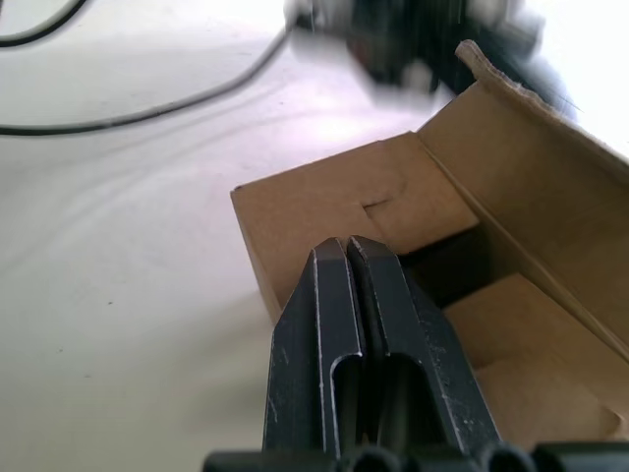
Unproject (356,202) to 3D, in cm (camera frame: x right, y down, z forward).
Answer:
(1.2, -1.0, 11.5)

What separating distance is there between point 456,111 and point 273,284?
7.6cm

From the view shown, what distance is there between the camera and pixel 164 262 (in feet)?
0.58

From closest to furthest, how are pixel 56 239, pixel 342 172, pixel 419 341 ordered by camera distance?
pixel 419 341 < pixel 342 172 < pixel 56 239

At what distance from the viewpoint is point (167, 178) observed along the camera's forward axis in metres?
0.21

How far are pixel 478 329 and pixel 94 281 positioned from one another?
6.15 inches

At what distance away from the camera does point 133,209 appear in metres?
0.19

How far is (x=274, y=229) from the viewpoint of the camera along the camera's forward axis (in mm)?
111

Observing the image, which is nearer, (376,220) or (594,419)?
(594,419)

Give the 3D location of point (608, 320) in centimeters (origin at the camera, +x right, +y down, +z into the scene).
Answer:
(6.4, 1.8, 8.4)

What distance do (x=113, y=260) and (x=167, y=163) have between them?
0.06m

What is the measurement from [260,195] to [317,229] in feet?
0.07

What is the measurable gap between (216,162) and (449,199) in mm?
141

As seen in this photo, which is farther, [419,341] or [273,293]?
[273,293]

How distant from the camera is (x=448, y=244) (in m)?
0.12

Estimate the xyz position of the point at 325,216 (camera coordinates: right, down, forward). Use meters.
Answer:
(0.003, -0.006, 0.112)

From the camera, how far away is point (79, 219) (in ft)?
0.62

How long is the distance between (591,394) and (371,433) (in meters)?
0.05

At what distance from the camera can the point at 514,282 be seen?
0.10 m

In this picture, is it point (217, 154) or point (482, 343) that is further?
point (217, 154)

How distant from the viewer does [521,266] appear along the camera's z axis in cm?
9.8

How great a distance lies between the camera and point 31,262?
17.4cm

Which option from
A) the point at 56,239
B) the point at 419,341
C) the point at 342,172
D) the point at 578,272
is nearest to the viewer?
the point at 419,341
